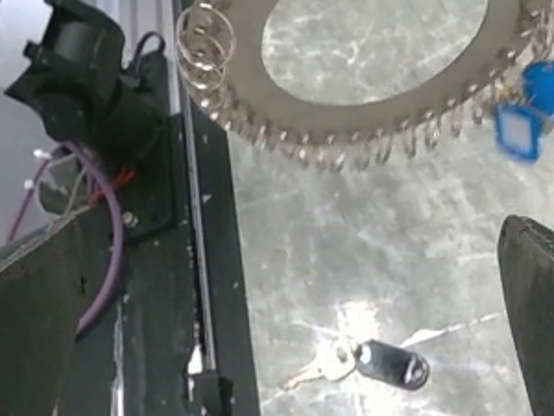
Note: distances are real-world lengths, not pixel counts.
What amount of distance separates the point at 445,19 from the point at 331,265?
0.728ft

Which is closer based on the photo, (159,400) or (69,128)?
(159,400)

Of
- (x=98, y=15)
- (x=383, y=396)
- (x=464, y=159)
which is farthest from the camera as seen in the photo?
(x=98, y=15)

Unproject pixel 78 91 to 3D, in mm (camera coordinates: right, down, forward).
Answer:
(-146, -86, 537)

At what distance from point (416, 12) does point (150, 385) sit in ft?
1.16

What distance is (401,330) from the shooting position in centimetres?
46.4

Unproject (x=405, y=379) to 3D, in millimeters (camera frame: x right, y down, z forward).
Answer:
(78, 103, 446)

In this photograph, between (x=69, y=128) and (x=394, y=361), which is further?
(x=69, y=128)

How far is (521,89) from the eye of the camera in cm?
24.2

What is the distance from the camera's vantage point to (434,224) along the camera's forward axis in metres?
0.49

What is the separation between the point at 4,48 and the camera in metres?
0.50

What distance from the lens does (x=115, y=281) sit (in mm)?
573

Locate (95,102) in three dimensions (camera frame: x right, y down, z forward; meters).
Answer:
(-0.137, -0.080, 0.549)

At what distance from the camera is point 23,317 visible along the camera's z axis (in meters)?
0.12

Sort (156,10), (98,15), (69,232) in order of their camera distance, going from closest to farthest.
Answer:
1. (69,232)
2. (98,15)
3. (156,10)

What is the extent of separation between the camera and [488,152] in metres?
0.49

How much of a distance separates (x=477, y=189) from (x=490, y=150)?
1.23 inches

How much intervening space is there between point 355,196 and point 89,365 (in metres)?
0.23

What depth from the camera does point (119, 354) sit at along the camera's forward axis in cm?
54.4

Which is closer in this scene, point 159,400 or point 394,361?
point 394,361

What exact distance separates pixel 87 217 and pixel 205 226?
0.377ft

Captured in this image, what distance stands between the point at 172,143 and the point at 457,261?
27.4 centimetres

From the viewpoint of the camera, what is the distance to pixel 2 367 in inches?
4.58
